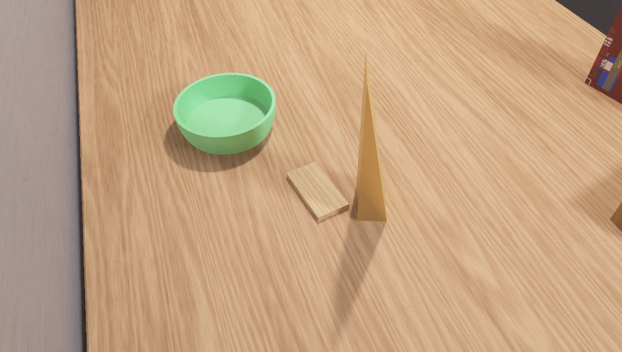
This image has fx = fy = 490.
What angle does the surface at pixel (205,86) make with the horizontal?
85°

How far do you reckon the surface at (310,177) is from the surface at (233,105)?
0.14 m

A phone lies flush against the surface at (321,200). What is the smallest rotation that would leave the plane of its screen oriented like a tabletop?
0°

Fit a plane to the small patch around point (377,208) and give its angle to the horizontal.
90°

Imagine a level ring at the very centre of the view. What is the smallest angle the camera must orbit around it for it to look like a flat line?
47°

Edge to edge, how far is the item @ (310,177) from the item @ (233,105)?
0.05 m

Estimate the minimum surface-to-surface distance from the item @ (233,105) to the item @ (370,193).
0.11 m

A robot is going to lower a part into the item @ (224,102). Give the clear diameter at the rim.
0.10 m

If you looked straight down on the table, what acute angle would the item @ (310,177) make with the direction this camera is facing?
27°

